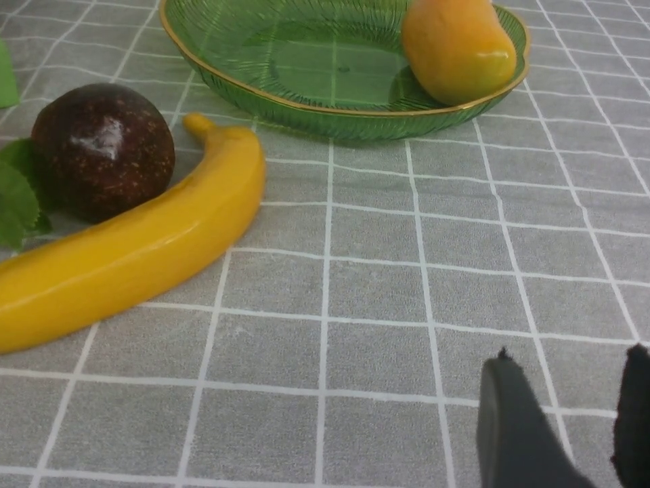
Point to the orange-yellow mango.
(457, 47)
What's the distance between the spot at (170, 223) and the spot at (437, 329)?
The distance is about 12.8 cm.
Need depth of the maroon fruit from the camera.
28.2 cm from the camera.
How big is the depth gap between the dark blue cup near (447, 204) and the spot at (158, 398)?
This image doesn't seem to have a dark blue cup in it.
